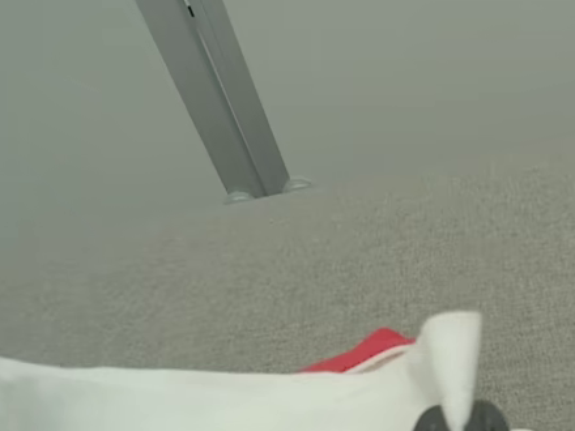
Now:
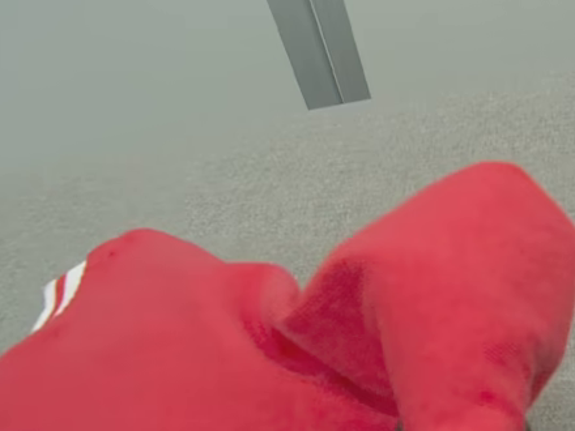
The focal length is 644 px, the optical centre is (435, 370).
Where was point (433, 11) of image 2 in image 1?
[345, 93]
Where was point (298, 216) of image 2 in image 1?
[181, 343]
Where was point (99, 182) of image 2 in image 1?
out of view
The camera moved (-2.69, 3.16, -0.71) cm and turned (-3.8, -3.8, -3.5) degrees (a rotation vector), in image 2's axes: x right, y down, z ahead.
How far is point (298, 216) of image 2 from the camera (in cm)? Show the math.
Match in image 1: (181, 343)
Lens distortion: small
With the camera's turn undone = (181, 343) rotated by (3.8, 3.8, 3.5) degrees = (231, 287)
Disparity in y = 287 - 216 = 71 px
Pixels from centre = 287 - 370 = -83 px
Depth = (focal length × move down - pixels from centre × move ahead) / disparity = (644 × 3.16 - (-83) × (-0.71)) / 71 = (2035.04 - 58.93) / 71 = 1976.11 / 71 = 27.8 cm
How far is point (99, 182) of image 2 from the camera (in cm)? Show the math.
Match in image 1: out of view, so can't triangulate
Depth by eye ≈ 36.5 cm
